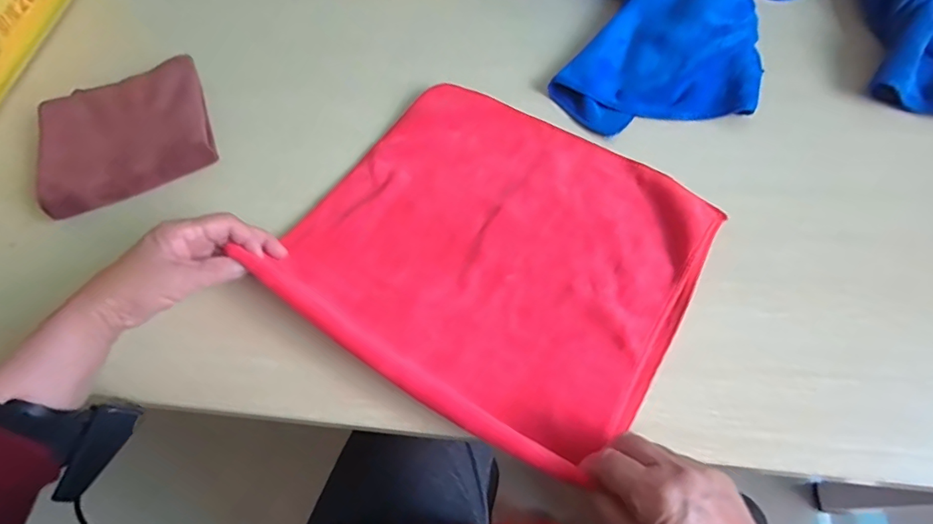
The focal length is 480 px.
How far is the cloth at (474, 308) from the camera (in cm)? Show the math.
Endpoints: (224, 247), (604, 446)
Real size ≈ 38.1 cm
Size in pixels = √((604 - 224)² + (446 - 247)²) = 429 px
Distance = focal length · real size / size in pixels = 480 · 38.1 / 429 = 42.6 cm
